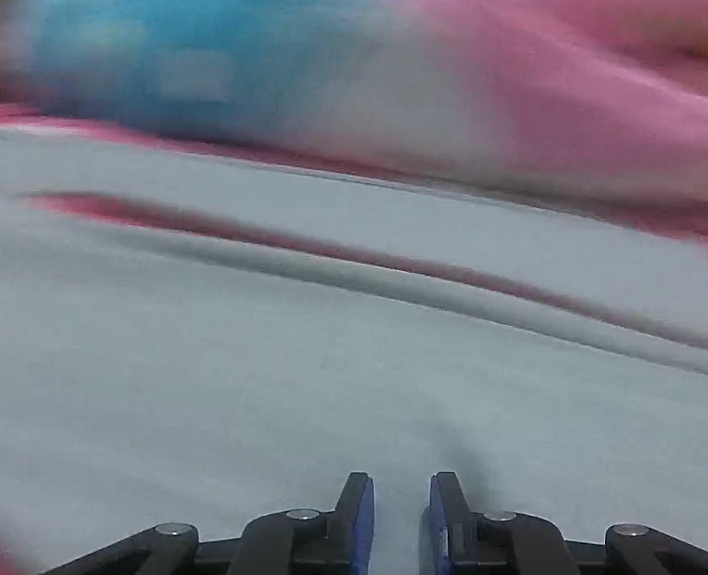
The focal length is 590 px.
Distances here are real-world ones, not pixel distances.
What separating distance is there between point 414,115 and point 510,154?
0.093 metres

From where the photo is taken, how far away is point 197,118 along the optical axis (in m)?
0.624

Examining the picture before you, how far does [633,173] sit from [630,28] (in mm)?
223

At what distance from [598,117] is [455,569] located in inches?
19.01

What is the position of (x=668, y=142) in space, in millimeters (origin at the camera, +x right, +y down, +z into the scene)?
(282, -138, 485)

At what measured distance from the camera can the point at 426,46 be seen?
0.494 m

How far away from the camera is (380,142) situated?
551 millimetres

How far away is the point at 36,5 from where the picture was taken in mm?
903

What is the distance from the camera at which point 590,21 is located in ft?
1.990

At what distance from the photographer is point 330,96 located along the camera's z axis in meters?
0.543

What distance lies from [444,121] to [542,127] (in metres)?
0.086

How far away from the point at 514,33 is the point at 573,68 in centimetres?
6.0

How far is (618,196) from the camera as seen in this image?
519 millimetres

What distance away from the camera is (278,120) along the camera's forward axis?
0.578m

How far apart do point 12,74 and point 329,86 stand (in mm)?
712

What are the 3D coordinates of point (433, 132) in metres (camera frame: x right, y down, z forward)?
(0.069, -0.141, 0.529)

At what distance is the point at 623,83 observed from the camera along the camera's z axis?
1.591 ft

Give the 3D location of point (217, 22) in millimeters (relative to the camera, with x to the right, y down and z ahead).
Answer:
(-149, -283, 588)
